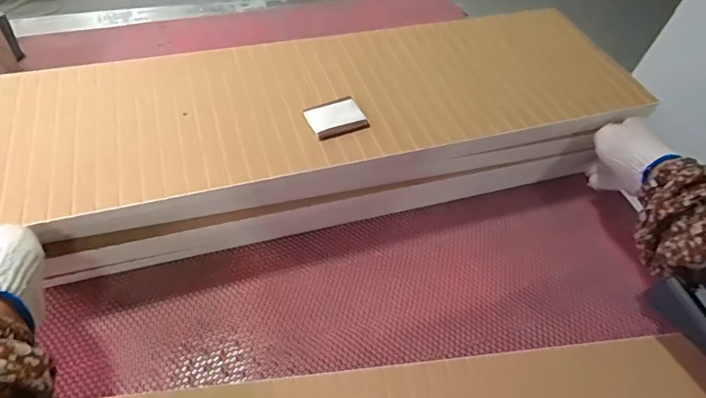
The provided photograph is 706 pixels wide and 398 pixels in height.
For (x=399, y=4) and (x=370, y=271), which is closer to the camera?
(x=370, y=271)

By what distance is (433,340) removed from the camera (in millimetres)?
489

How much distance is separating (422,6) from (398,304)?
58.4cm

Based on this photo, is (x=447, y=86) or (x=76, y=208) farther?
(x=447, y=86)

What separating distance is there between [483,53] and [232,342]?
0.463m

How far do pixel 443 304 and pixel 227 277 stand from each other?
244 mm

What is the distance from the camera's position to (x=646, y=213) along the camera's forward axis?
44.9cm

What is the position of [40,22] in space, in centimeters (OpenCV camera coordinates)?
(-54.3, -30.7, 76.1)

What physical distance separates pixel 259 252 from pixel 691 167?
17.24 inches

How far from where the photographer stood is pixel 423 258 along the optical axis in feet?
1.798

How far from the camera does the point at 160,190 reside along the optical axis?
0.424 metres

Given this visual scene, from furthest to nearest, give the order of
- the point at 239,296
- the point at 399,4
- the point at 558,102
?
the point at 399,4, the point at 558,102, the point at 239,296

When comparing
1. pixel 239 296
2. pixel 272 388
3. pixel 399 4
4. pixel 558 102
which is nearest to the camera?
pixel 272 388

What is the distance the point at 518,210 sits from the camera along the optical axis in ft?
1.971

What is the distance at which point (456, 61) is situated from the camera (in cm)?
59.0

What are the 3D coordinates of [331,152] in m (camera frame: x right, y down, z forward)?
(-0.022, -0.049, 0.474)

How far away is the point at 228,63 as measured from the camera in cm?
54.7

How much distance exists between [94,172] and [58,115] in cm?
9.5

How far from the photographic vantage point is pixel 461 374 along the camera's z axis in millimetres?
426

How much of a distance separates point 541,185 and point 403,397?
0.352 meters

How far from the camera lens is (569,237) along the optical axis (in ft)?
1.893

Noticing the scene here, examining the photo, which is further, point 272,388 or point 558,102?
point 558,102

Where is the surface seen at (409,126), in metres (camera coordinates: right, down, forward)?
(0.063, -0.081, 0.510)
